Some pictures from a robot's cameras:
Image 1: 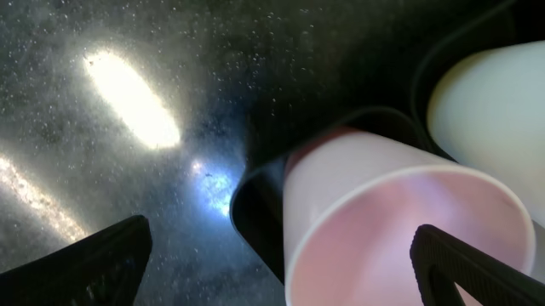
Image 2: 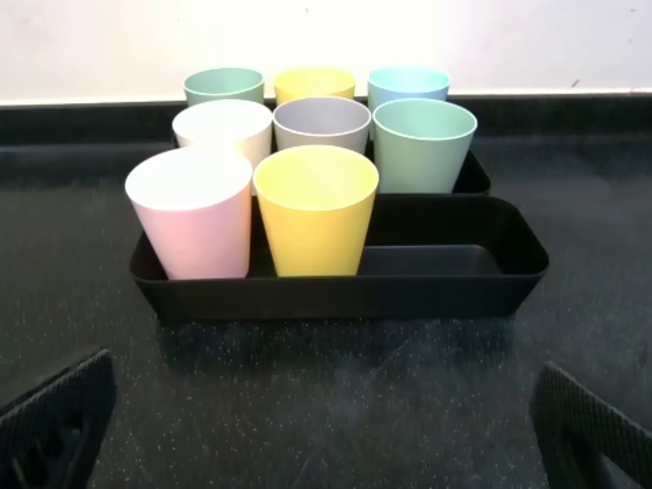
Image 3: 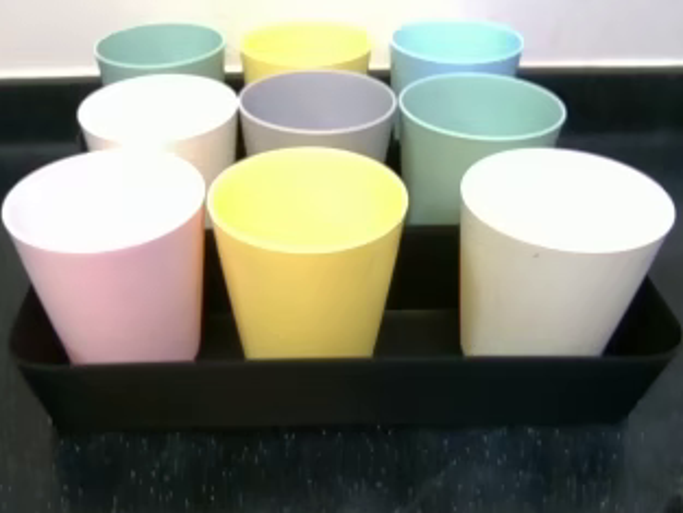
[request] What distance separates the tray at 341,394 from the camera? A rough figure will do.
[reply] 277 millimetres
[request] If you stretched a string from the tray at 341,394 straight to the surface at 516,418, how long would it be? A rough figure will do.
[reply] 75 millimetres
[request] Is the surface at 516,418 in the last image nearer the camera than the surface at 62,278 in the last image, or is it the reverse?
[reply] The surface at 62,278 in the last image
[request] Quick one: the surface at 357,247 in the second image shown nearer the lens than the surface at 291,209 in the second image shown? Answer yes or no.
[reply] No
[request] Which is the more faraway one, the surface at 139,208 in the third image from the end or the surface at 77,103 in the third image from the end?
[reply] The surface at 139,208 in the third image from the end
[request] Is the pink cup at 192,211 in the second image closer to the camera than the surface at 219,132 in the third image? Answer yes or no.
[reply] Yes
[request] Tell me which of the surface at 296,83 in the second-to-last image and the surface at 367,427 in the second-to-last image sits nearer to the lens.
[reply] The surface at 367,427 in the second-to-last image
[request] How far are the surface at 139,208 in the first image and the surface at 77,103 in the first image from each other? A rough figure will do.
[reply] 65 millimetres
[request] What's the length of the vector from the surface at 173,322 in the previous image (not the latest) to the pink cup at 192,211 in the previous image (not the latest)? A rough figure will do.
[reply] 95 millimetres
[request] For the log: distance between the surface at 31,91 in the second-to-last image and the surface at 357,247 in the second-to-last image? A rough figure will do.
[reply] 419 millimetres
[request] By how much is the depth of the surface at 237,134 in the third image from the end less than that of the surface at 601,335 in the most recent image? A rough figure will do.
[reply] 130 millimetres
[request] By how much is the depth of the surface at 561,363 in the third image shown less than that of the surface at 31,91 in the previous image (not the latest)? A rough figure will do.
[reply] 186 millimetres
